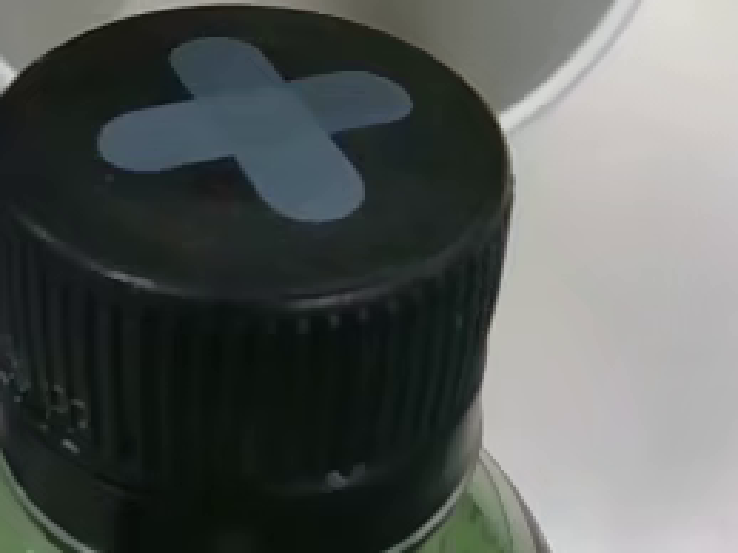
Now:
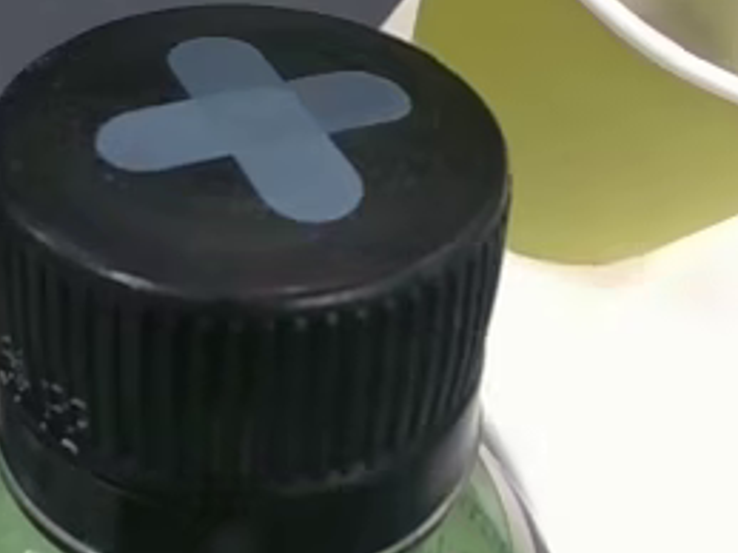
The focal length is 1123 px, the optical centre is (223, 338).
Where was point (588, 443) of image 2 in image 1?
[673, 24]
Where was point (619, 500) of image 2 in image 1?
[695, 78]
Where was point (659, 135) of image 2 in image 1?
out of view
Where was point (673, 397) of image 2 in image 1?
out of view
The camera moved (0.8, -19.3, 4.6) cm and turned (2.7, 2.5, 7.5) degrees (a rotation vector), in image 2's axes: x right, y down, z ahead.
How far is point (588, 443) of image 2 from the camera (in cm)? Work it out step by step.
Match in image 1: (673, 24)
Lens distortion: small
Corrected for the turn = (673, 24) rotated by (-2.7, -2.5, -7.5) degrees = (572, 34)
Shift in y = 34 - 443 = -409 px
Pixels from centre = 34 - 338 = -304 px
Depth = (focal length · move down - pixels from centre · move ahead) / shift = (1123 · (-19.3) - (-304) · 4.6) / (-409) = (-21673.9 - (-1398.4)) / (-409) = -20275.5 / (-409) = 49.6 cm
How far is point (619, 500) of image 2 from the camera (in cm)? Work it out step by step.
Match in image 1: (695, 78)
Lens distortion: small
Corrected for the turn = (695, 78) rotated by (-2.7, -2.5, -7.5) degrees = (601, 82)
Shift in y = 82 - 500 = -418 px
Pixels from centre = 82 - 338 = -256 px
Depth = (focal length · move down - pixels from centre · move ahead) / shift = (1123 · (-19.3) - (-256) · 4.6) / (-418) = (-21673.9 - (-1177.6)) / (-418) = -20496.3 / (-418) = 49.0 cm
